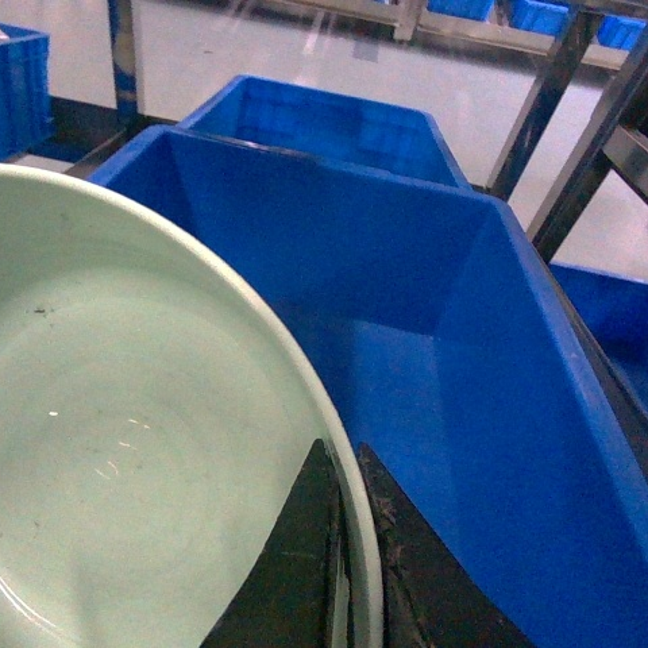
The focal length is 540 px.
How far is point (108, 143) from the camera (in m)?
0.859
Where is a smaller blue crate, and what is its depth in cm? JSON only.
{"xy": [261, 111], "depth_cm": 89.0}
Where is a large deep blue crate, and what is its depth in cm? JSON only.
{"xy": [417, 371], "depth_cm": 56.6}
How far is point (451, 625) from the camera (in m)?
0.062
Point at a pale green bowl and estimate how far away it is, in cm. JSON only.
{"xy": [87, 415], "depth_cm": 11.9}
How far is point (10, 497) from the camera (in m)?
0.122
